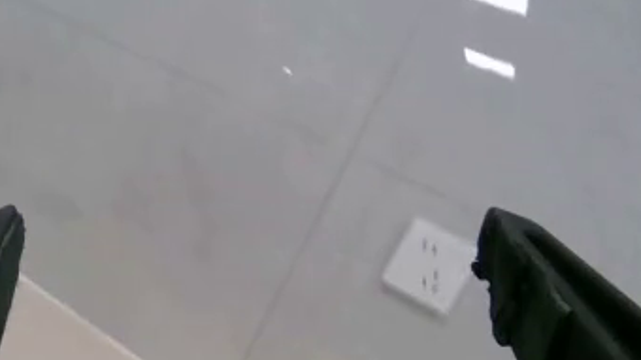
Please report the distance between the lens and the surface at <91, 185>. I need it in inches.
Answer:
About 34.8 inches.
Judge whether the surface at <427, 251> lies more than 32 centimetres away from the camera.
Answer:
yes
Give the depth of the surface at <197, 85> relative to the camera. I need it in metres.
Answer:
0.824 metres or so.
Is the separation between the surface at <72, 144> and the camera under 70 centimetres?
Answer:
no
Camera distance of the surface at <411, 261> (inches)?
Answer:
Close to 29.0 inches.
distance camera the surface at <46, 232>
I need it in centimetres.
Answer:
Somewhere near 90.4 centimetres.
